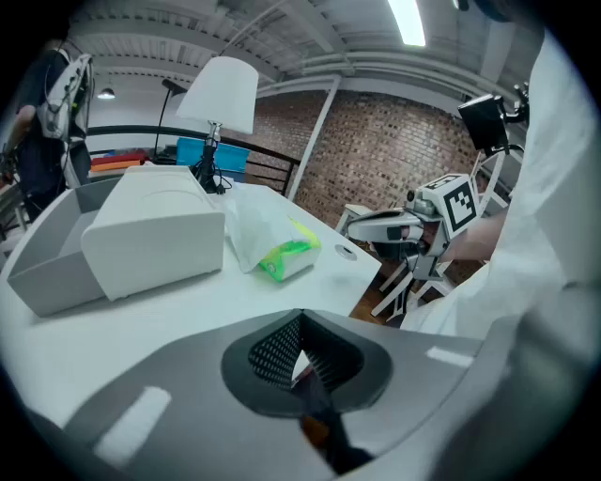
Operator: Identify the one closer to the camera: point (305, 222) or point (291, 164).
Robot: point (305, 222)
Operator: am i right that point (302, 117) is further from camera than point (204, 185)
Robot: yes
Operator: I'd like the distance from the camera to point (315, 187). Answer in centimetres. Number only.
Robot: 218.8
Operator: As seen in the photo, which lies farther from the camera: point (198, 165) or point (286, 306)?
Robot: point (198, 165)
